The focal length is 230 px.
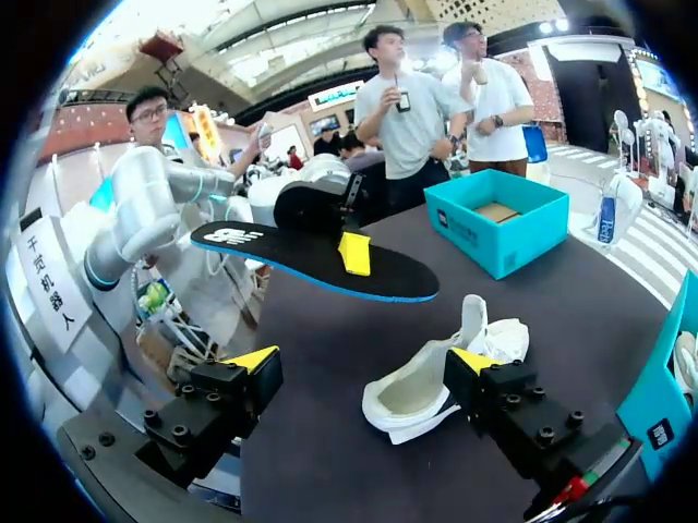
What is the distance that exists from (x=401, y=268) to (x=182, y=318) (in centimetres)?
230.4

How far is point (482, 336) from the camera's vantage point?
0.724ft

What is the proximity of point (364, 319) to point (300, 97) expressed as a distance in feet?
24.491

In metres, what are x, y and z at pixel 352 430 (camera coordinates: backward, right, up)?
(-0.311, -0.019, -0.270)

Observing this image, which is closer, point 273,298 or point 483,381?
point 483,381

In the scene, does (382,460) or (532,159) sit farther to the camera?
(532,159)

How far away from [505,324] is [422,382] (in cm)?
16.6

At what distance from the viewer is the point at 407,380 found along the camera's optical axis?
29.3 centimetres

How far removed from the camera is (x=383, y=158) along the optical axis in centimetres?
160.8

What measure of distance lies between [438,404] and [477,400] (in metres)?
0.208

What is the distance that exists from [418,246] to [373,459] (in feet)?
1.945

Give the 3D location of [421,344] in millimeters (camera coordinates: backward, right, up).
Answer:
(-416, 110, -148)

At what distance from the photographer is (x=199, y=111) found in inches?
123.17

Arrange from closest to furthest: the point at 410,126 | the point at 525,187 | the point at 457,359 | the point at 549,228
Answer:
the point at 457,359
the point at 549,228
the point at 525,187
the point at 410,126

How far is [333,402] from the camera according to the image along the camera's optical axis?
1.208 ft

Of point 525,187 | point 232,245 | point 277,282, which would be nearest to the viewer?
point 232,245

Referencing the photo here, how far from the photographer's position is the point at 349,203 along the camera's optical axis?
10.08 inches

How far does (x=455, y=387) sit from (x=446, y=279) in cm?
47.4

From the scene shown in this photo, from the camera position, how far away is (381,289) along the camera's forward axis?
19.2 cm

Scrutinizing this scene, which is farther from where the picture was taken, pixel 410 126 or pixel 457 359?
pixel 410 126

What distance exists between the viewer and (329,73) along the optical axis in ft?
16.159

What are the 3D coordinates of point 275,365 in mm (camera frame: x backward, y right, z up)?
(-97, -42, -47)

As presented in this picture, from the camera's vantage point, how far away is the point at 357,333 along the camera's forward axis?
0.496 metres
